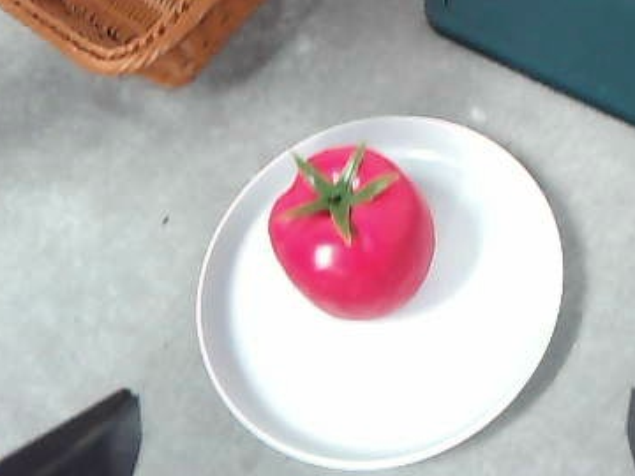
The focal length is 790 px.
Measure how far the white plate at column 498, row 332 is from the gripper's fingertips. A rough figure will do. 10 in.
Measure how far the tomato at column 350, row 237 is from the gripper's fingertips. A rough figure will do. 9 in.
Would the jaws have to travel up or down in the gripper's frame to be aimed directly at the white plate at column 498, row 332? Down.
